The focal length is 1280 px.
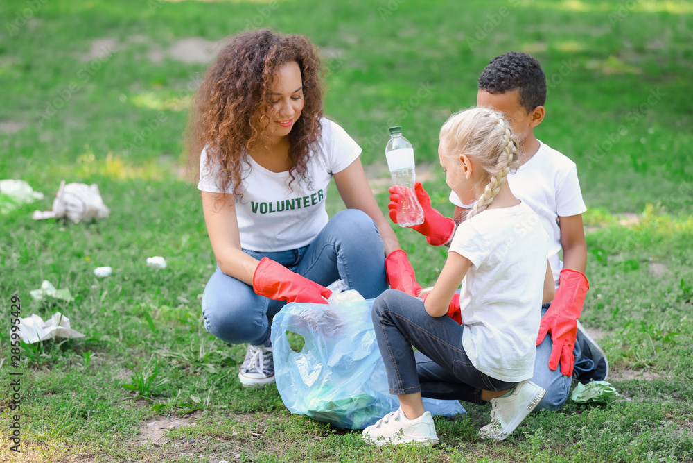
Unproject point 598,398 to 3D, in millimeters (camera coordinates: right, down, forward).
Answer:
(908, 602, 4633)

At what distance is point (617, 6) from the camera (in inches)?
883

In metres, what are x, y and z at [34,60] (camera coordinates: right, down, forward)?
(-3.85, -2.11, 15.85)

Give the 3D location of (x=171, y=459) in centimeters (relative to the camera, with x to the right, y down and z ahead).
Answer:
(-56, 73, 410)

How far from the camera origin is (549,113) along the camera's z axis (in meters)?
13.4

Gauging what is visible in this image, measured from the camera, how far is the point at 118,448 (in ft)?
13.9

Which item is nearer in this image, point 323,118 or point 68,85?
point 323,118

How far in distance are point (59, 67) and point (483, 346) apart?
40.9 ft

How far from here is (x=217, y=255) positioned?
16.3 feet

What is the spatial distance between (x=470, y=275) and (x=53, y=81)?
11542mm

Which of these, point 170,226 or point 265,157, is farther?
point 170,226

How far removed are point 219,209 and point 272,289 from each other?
499 millimetres

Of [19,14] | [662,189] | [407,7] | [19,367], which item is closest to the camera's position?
[19,367]

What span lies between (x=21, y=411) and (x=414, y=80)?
11.8 meters

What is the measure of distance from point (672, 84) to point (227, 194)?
11.7 metres

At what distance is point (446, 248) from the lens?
7605 millimetres

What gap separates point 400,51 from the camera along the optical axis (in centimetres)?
1808

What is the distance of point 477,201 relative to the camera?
3.94 m

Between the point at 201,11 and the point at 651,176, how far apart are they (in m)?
11.5

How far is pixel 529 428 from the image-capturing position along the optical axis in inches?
171

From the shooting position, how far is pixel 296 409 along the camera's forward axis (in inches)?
176

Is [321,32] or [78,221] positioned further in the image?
[321,32]

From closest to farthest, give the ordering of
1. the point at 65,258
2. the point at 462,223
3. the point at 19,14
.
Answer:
the point at 462,223 < the point at 65,258 < the point at 19,14
